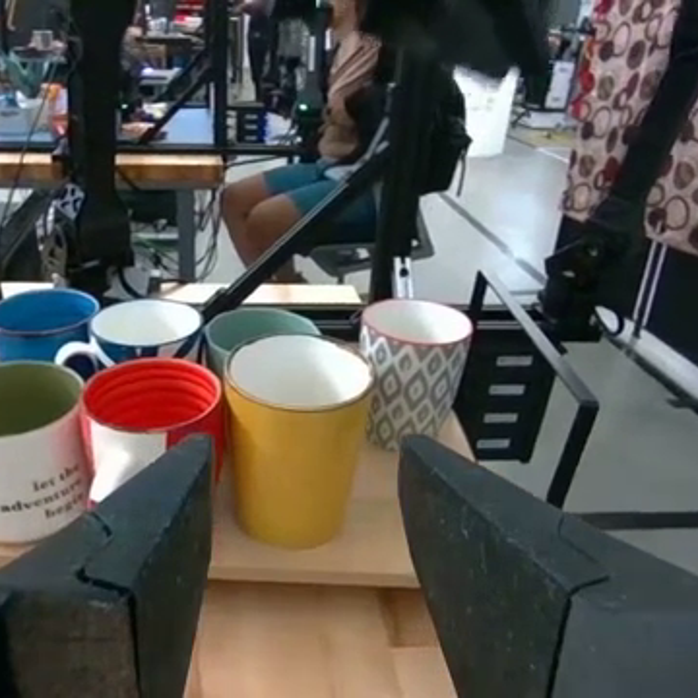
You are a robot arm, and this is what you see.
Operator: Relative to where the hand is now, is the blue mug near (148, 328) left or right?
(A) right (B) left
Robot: B
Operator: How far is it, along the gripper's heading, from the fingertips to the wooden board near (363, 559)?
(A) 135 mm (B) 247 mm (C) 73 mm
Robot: B
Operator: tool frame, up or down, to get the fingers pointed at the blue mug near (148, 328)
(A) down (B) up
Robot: A
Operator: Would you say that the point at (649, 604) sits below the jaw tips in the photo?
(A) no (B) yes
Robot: B
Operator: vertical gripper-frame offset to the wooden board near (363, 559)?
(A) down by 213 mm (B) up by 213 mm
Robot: A
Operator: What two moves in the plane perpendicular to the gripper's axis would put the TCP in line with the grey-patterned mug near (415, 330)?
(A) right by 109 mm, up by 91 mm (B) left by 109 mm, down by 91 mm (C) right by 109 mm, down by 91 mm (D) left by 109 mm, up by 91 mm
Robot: C
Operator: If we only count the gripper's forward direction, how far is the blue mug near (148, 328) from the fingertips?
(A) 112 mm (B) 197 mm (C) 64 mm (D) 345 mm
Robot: D
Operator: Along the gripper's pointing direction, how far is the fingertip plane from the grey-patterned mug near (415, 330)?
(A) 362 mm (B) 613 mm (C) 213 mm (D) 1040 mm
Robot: A
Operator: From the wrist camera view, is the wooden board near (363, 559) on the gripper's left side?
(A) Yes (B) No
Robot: B
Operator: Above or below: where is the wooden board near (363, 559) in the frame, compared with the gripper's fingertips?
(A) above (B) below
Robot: B
